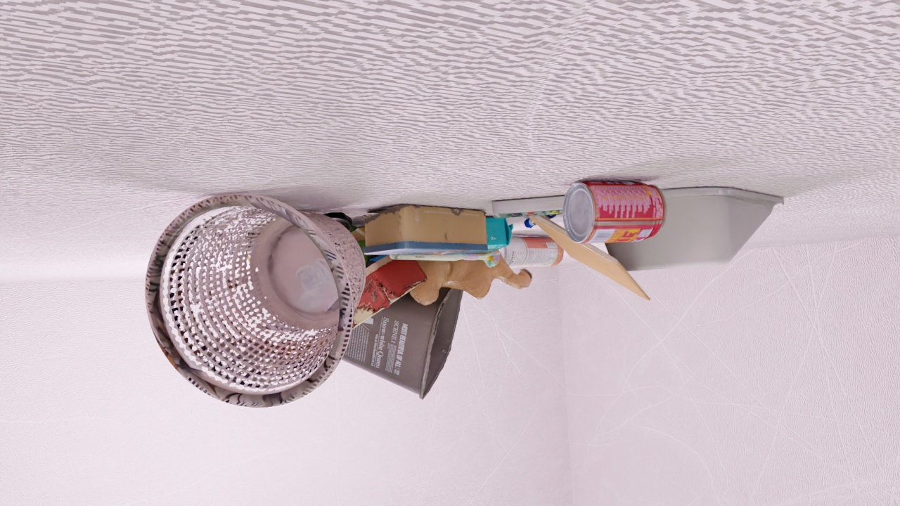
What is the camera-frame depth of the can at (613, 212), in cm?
69.9
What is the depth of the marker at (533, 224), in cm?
95.9
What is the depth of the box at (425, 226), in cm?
86.2
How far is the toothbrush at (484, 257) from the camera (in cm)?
96.7
